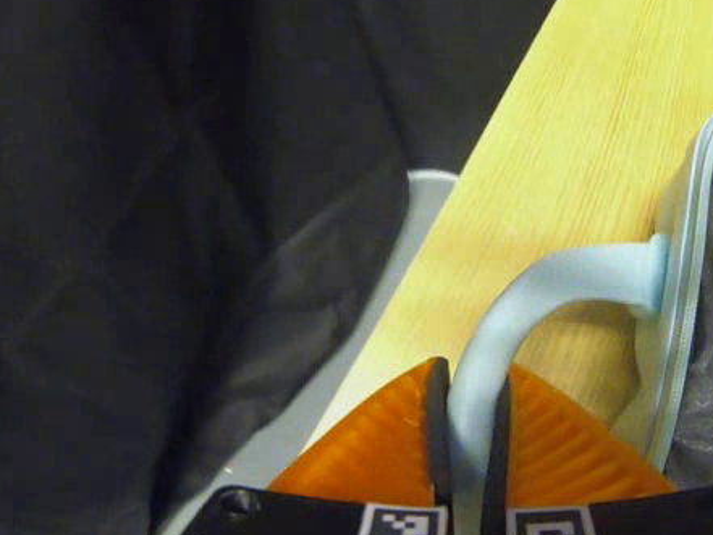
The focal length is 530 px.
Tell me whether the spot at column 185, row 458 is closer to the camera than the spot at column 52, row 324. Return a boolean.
False

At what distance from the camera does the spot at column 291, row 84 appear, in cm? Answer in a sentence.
It's roughly 59.9 cm from the lens.

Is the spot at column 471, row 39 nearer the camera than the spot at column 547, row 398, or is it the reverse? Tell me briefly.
Looks like the spot at column 547, row 398.

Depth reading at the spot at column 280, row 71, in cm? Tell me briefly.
Roughly 57.4 cm from the viewpoint.

